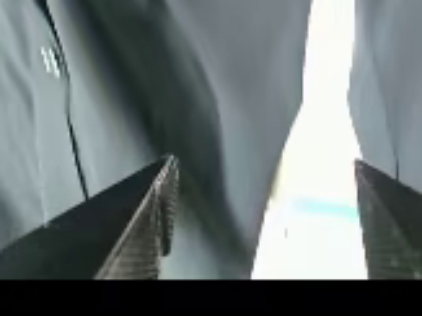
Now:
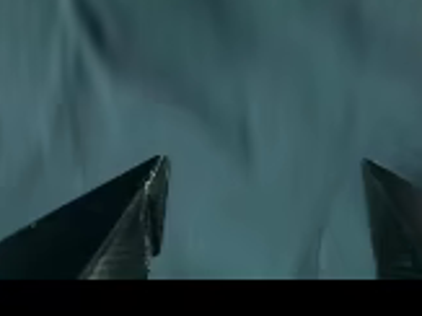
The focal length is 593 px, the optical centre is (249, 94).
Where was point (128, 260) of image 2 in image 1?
on the gripper
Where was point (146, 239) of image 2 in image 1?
on the gripper
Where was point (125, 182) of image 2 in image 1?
on the gripper
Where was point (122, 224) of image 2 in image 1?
on the gripper
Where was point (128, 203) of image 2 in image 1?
on the gripper
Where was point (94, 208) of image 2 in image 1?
on the gripper
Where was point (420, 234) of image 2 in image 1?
on the gripper
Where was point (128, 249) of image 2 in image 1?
on the gripper
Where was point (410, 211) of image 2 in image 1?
on the gripper
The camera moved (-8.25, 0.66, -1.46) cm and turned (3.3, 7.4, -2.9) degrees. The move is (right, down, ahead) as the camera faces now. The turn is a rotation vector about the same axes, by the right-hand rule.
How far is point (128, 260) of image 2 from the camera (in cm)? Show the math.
Same point in image 1: it moves with the camera, so can't triangulate
Estimated depth: about 13.3 cm
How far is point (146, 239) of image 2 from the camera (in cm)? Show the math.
Same point in image 1: it moves with the camera, so can't triangulate
Estimated depth: about 14.8 cm
